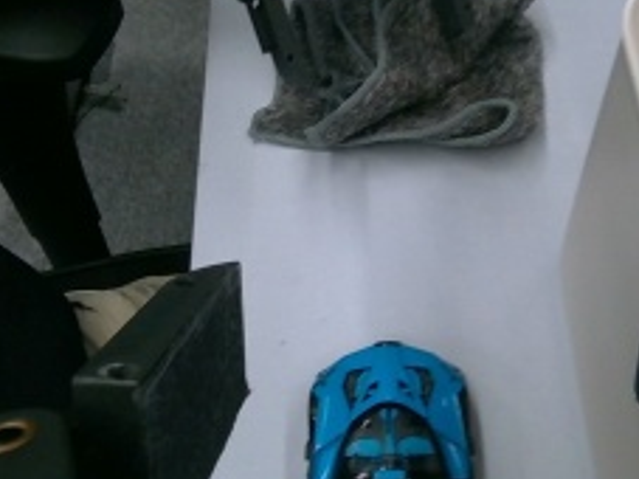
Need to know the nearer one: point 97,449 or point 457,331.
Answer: point 97,449
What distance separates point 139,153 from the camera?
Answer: roughly 1.33 metres
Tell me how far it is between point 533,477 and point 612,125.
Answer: roughly 0.15 metres
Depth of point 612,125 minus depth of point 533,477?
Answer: roughly -0.06 metres
